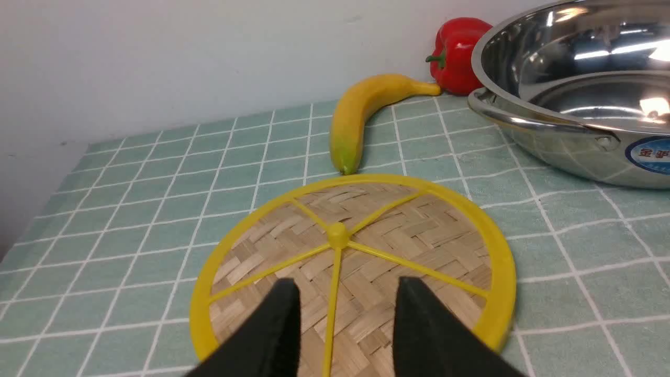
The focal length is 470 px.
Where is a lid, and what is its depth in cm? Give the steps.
Position in the image: (419, 236)
Edge pixels: (199, 275), (516, 275)
Apparent size = 516 − 199 = 317 px
True size ≈ 21.7 cm
Distance = focal length × true size / apparent size = 470 × 21.7 / 317 = 32.2 cm
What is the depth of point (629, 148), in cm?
31.5
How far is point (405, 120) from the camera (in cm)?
49.5
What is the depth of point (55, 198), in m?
0.50
